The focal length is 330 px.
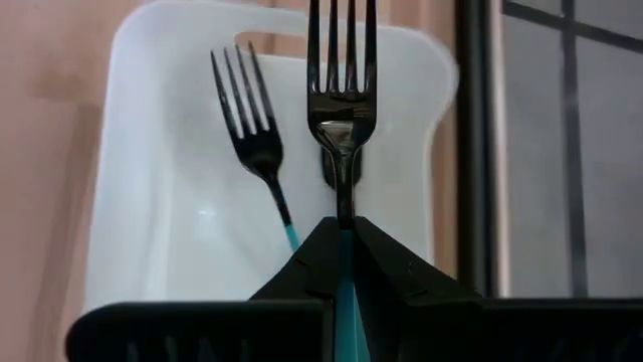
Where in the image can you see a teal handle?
[346, 292]

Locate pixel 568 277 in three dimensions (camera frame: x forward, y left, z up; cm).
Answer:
(122.8, -94.7, -37.5)

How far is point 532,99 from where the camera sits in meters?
1.312

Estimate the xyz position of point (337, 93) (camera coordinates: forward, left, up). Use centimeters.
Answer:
(10.7, -0.6, 2.8)

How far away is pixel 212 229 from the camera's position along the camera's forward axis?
18.6 cm

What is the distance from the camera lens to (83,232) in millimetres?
176

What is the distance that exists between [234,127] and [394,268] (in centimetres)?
12.8

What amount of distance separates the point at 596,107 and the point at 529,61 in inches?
14.32

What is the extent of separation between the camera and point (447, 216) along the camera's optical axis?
21.9 centimetres

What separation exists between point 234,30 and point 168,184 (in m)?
0.092

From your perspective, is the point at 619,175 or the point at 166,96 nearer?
the point at 166,96

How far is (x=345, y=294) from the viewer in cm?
8.9

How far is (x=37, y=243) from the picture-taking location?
0.171m

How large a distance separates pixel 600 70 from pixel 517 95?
1.561 ft

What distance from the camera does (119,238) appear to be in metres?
0.119

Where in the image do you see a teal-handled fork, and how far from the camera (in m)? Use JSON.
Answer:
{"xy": [343, 109], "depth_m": 0.107}

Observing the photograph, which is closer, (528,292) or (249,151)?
(249,151)

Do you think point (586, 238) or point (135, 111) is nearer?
point (135, 111)

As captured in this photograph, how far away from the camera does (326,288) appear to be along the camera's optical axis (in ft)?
0.205
